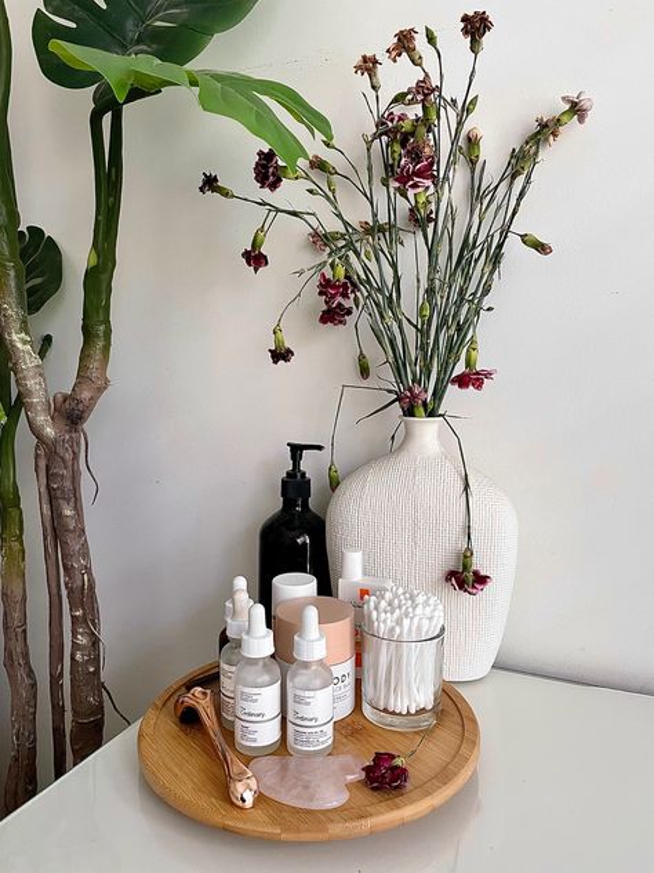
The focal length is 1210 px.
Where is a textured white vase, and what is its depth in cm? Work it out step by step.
Location: (432, 538)
Endpoints: (382, 457), (498, 648)
Apparent size = √((498 − 382)² + (648 − 457)²) = 223 px
Real size ≈ 17.6 cm
Depth = focal length × real size ÷ apparent size = 1210 × 17.6 ÷ 223 = 95.5 cm
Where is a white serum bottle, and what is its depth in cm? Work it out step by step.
Location: (257, 689)
Endpoints: (257, 604), (257, 756)
Apparent size = 756 − 604 = 152 px
Real size ≈ 10.3 cm
Depth = focal length × real size ÷ apparent size = 1210 × 10.3 ÷ 152 = 82.0 cm
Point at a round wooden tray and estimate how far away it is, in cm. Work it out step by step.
Location: (273, 819)
Endpoints: (141, 767), (472, 772)
Apparent size = √((472 − 141)² + (772 − 767)²) = 331 px
Real size ≈ 22.1 cm
Depth = focal length × real size ÷ apparent size = 1210 × 22.1 ÷ 331 = 80.8 cm
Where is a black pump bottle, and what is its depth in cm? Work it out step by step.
Location: (293, 533)
Endpoints: (269, 626), (302, 442)
Apparent size = √((302 − 269)² + (626 − 442)²) = 187 px
Real size ≈ 15.4 cm
Depth = focal length × real size ÷ apparent size = 1210 × 15.4 ÷ 187 = 99.6 cm
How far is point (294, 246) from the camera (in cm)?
103.7
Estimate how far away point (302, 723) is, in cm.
81.5
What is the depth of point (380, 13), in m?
0.984
